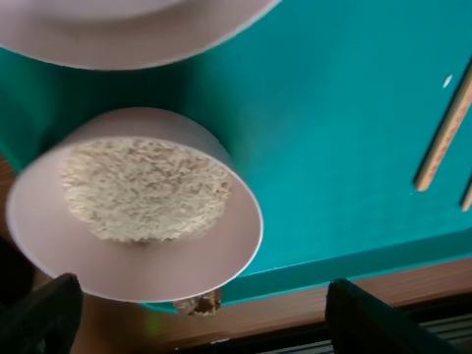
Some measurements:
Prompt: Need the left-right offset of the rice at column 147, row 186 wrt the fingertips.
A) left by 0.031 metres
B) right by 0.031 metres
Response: A

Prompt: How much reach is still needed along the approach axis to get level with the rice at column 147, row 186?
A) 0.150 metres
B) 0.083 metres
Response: B

